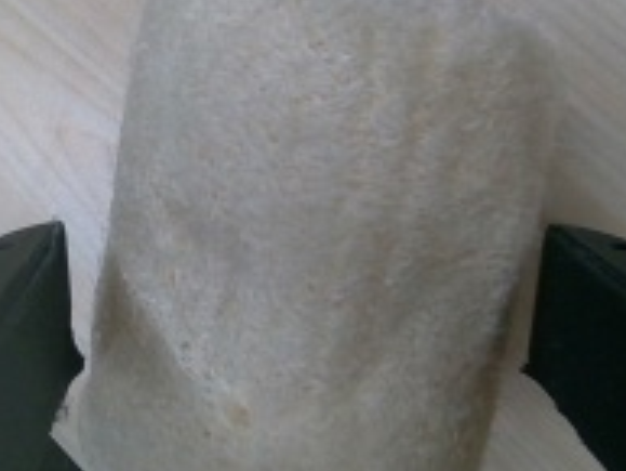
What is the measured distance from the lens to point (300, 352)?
0.078m

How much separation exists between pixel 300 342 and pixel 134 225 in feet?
0.077

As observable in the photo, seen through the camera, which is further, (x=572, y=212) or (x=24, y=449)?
(x=572, y=212)

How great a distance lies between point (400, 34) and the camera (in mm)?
71

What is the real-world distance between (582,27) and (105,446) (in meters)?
0.102

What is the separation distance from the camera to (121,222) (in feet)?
0.269

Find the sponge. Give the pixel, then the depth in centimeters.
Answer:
(316,306), 7.7 centimeters

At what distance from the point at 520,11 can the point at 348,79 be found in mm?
68

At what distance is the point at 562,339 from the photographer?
9.6cm

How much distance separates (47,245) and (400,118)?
1.98 inches

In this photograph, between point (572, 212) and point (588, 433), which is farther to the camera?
point (572, 212)

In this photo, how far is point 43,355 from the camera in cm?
8.5

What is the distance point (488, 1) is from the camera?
12.7cm

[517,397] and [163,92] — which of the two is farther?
[517,397]

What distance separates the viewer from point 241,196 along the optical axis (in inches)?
2.93

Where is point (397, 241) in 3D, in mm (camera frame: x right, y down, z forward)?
(9, 1, 76)

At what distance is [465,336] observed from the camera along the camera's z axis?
3.24 inches

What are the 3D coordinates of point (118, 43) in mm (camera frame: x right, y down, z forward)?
(-43, -42, 151)
